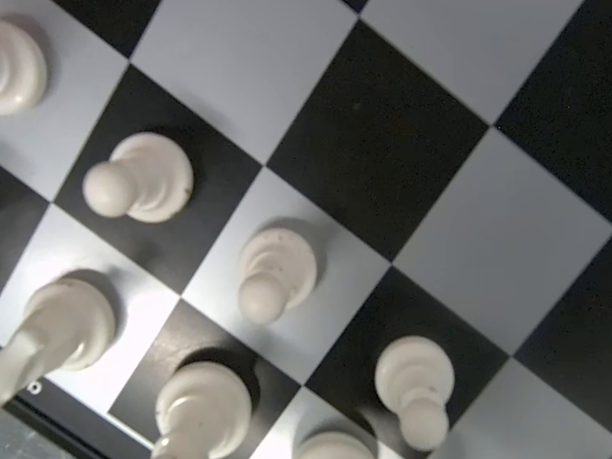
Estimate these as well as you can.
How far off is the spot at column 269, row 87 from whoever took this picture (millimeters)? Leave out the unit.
108

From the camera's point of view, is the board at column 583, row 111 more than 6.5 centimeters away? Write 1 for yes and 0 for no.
1

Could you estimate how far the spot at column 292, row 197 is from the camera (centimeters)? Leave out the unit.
11.1

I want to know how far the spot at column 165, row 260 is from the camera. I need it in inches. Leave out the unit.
4.6

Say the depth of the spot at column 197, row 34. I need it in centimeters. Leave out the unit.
10.7

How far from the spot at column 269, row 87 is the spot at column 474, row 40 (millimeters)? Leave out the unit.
39

